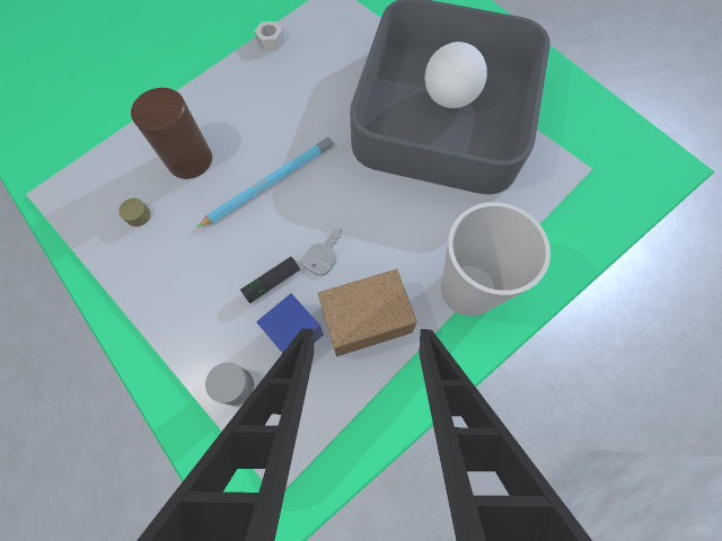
From this vantage point, how far off is the battery at (270,280)? [mm] Roughly is fine.
Answer:
359 millimeters
Which would the camera see as farther away: the cylinder at (229,383) or the key at (322,255)?
Answer:
the key
I'd like the distance from the camera to the cup at (492,257). [mm] Roughly is fine.
Answer:
350 millimeters
distance from camera to the box at (367,312)? [mm] Roughly is fine.
Answer:
325 millimeters
What is the true 3D distance from the box at (367,312) to the pencil at (266,182)? [mm] Roughly is fine.
Answer:
160 millimeters
Tell me which of the pencil at (266,182) and the cube at (288,322) is more distant from the lens.
Answer:
the pencil
Is pixel (421,515) nearer to the point the photo was taken from than pixel (23,333)? Yes or no?
Answer:
yes
